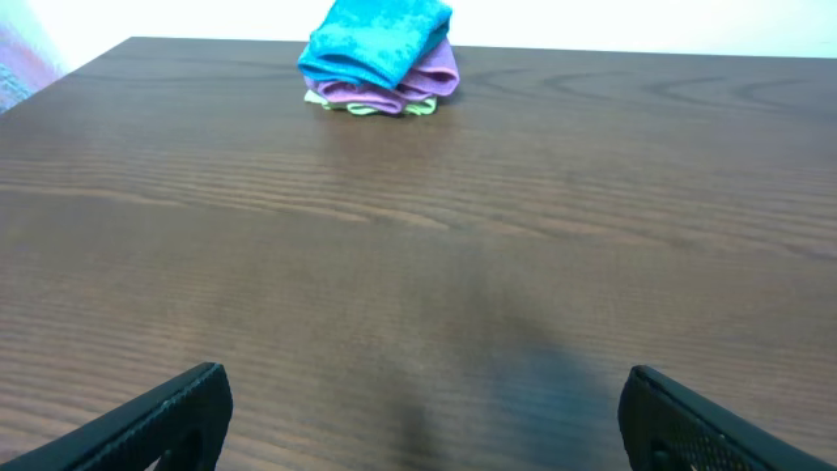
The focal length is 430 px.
**Distance, please: fingertips to the purple cloth near (432,80). In meters, please. Leave out the unit.**
0.382

**How far is the bright blue cloth near (375,34) beyond where the jaws currently end, along the gripper axis (meters)? Leave out the unit.**
0.362

**Compute the x-y correction (gripper frame, no approach) needed to point the gripper at the bright blue cloth near (375,34). In meters, please. Leave out the unit. Count right and up as positive.**
[-0.042, 0.068]

